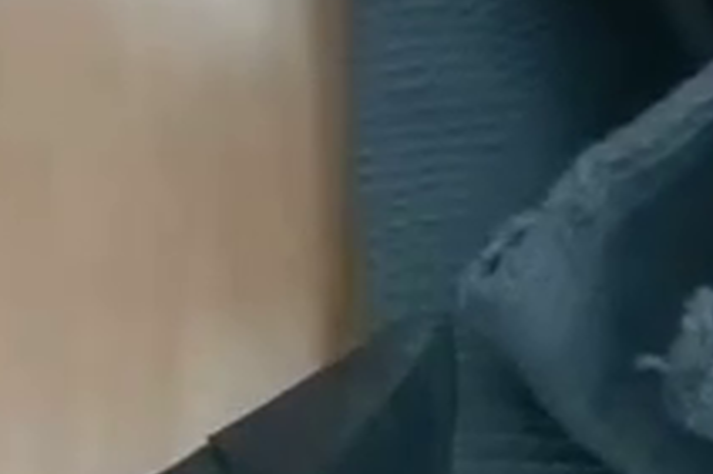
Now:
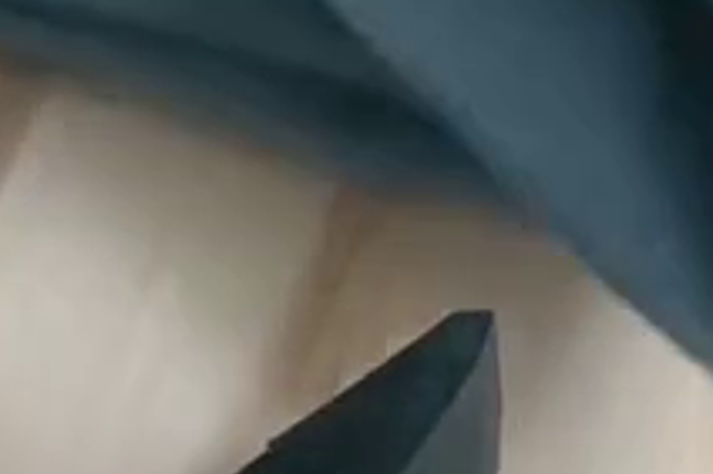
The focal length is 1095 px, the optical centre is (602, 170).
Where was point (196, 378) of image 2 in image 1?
out of view
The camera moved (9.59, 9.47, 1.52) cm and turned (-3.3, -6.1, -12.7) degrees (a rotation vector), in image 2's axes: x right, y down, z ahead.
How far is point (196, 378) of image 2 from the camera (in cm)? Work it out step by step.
In image 1: out of view, so can't triangulate
Depth ≈ 13.4 cm
